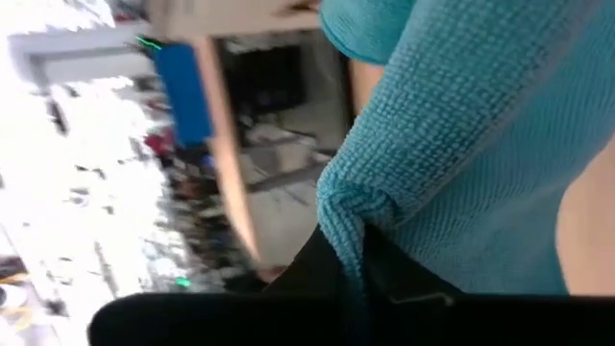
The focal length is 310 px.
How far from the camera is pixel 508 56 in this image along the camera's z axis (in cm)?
8.1

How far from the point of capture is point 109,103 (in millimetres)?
3076

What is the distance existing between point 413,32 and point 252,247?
1.417m

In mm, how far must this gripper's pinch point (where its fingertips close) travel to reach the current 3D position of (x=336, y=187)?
24

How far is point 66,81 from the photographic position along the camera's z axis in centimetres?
289.2

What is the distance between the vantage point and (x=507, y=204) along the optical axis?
0.375 ft

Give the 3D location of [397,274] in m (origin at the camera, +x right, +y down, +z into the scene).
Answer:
(0.018, 0.020, 0.064)

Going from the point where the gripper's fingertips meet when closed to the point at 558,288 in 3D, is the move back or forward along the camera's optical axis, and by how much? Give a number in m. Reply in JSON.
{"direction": "forward", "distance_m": 0.030}

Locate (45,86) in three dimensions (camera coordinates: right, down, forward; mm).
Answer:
(-2445, -834, 2846)

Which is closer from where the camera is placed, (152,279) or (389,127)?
(389,127)

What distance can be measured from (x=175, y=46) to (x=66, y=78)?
2181 mm

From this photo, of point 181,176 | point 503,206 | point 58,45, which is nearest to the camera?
point 503,206

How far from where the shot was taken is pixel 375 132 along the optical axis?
0.292 feet

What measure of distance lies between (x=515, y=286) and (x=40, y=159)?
3.932 m

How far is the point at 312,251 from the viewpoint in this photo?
0.246 ft

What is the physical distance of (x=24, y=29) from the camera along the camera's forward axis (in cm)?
266.8

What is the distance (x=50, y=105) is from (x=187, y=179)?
4.649 feet

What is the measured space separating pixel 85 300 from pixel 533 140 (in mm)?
4450

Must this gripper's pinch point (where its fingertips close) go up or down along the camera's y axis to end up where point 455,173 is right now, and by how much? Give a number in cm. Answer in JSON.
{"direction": "up", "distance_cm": 2.0}

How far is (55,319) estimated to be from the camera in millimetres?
3382

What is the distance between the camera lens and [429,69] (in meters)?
0.084

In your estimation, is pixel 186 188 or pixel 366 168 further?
pixel 186 188

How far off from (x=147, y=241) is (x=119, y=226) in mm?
338

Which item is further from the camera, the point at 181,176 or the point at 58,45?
the point at 181,176

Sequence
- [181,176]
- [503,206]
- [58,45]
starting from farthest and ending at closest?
[181,176], [58,45], [503,206]

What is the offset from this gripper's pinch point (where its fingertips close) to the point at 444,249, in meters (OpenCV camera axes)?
(0.038, 0.007, 0.002)

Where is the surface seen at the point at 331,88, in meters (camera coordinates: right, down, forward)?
(0.137, -0.580, 2.046)
